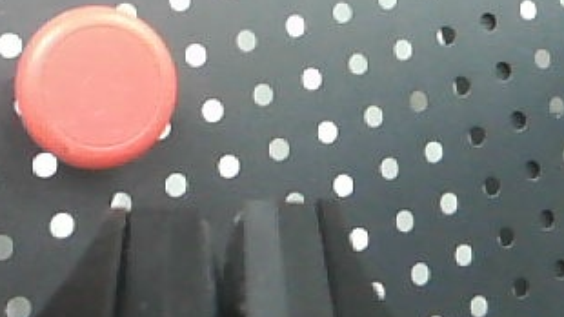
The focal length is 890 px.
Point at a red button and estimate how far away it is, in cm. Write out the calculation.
Pixel: (97, 86)
Endpoints: (13, 87), (177, 87)
Span in the image = 177 − 13 = 164 px
True span ≈ 3.9 cm
Distance = focal length × true span / span in the image = 890 × 3.9 / 164 = 21.2 cm
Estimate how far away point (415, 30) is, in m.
0.275
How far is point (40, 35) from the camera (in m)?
0.208
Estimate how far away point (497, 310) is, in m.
0.276
